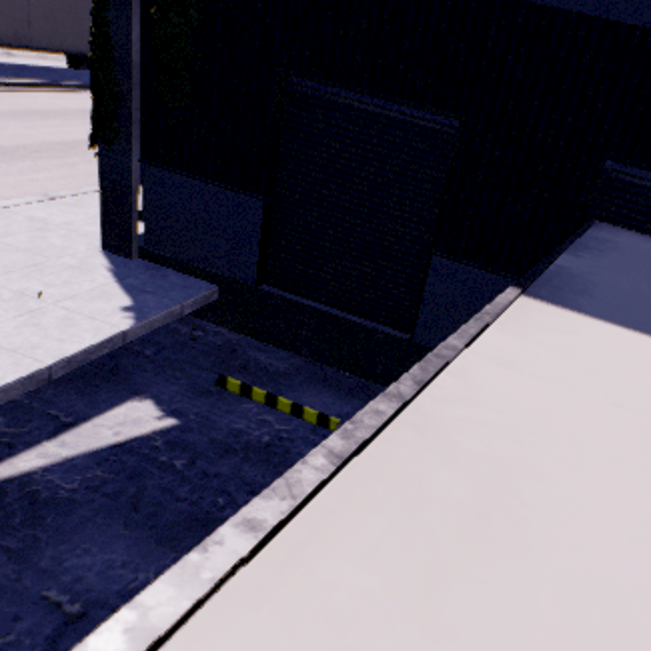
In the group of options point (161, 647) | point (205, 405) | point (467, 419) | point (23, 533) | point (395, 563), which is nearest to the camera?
point (161, 647)

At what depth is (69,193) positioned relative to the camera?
15804mm

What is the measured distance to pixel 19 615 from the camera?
5.79m

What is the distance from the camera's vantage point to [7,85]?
93.4 feet

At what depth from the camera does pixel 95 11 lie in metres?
11.3

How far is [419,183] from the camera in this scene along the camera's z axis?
10160mm

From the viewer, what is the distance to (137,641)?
665mm

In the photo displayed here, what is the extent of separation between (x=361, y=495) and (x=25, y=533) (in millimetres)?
6812

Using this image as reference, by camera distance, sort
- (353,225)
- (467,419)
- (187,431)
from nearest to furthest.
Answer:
(467,419) → (187,431) → (353,225)

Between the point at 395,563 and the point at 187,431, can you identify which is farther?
the point at 187,431

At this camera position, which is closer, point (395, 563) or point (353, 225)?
point (395, 563)

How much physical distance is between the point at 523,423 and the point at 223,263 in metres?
10.8

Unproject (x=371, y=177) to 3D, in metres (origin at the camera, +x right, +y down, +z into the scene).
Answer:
(0.80, -2.25, 10.49)

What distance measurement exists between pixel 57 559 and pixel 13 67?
31186 mm

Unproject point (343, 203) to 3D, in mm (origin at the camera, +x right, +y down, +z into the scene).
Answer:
(367, -1905, 10834)

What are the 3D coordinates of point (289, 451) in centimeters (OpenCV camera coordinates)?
(-48, 186, 920)

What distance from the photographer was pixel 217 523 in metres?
7.42

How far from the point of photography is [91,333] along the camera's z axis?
9662 millimetres

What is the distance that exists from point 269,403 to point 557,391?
8.87 metres

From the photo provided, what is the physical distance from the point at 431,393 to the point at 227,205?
10.4m

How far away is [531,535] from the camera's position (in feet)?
3.35

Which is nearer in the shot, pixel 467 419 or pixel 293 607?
pixel 293 607

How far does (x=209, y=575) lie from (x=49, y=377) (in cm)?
863
